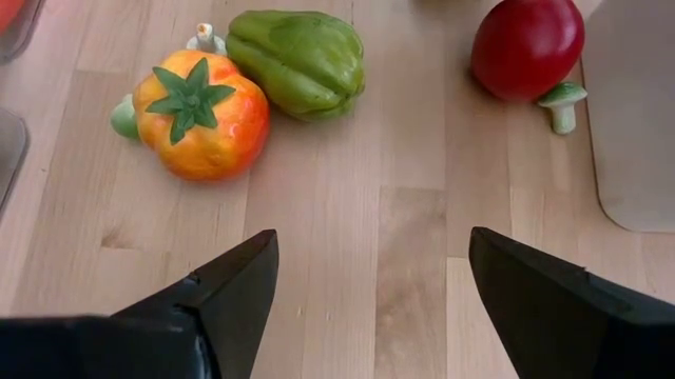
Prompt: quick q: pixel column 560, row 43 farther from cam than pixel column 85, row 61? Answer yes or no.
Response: No.

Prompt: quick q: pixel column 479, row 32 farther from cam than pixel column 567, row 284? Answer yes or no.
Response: Yes.

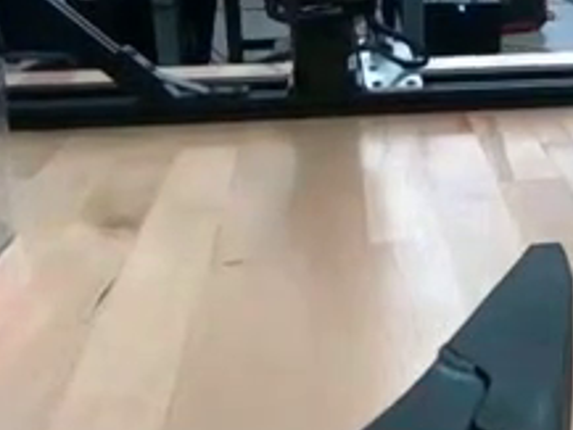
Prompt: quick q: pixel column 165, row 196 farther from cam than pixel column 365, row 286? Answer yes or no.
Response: Yes.

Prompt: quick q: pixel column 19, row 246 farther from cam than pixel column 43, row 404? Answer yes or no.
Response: Yes.

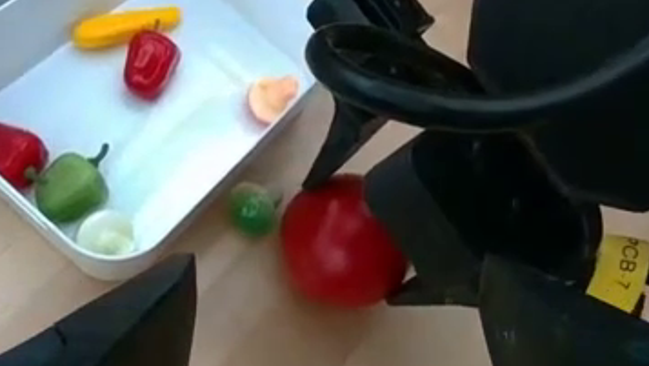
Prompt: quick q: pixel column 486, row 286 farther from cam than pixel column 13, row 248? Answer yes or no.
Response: No.

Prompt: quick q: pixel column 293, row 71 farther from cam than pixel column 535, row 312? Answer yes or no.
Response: Yes.

